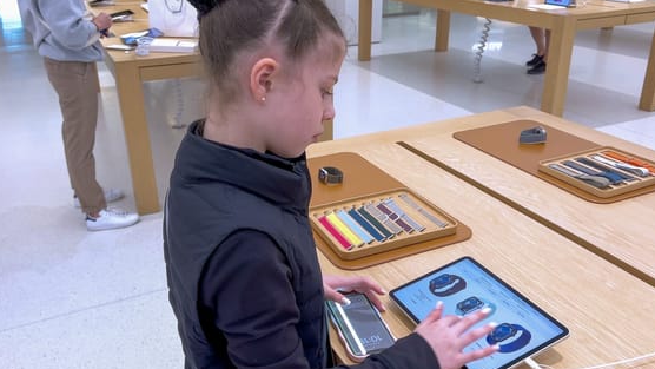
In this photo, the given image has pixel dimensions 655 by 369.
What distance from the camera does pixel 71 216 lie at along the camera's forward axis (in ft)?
8.35

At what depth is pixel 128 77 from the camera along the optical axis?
232 cm

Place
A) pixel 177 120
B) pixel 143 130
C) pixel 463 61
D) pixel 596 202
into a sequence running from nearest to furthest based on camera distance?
pixel 596 202, pixel 143 130, pixel 177 120, pixel 463 61

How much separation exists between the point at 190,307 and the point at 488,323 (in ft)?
1.38

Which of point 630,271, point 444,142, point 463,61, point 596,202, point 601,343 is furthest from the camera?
point 463,61

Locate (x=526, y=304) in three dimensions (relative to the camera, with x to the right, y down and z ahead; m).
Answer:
(0.30, 0.18, 0.87)

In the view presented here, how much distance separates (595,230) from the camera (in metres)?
1.10

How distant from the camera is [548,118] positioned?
1710 mm

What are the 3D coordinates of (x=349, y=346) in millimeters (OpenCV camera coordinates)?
(31, 232, 821)

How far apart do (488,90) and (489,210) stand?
352cm

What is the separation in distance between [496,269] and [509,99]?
11.5 ft

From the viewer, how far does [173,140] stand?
3.45 metres

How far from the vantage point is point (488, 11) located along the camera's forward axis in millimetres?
3824

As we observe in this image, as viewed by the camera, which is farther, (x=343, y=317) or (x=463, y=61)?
(x=463, y=61)

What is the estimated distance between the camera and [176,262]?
70 cm

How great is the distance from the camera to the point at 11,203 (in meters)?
2.65

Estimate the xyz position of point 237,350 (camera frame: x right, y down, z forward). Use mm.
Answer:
(-102, 188, 646)

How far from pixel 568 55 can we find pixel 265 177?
10.4ft

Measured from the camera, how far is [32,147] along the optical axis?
3.27 metres

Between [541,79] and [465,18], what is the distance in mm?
3312

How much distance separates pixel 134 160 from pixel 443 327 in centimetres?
198

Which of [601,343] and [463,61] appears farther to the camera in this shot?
[463,61]
